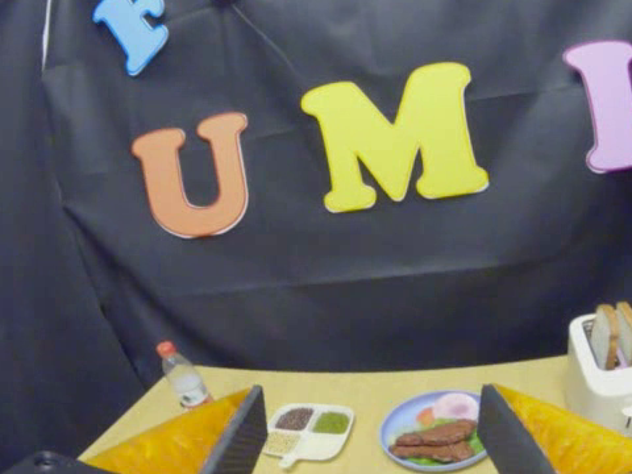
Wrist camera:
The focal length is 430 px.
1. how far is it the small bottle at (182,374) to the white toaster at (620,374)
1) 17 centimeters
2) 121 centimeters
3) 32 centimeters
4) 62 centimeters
4
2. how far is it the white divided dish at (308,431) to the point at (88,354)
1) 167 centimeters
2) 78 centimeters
2
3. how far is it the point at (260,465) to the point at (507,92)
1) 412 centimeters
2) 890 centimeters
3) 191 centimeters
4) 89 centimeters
4
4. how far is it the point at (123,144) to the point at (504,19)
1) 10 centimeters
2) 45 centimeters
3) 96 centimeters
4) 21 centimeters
3
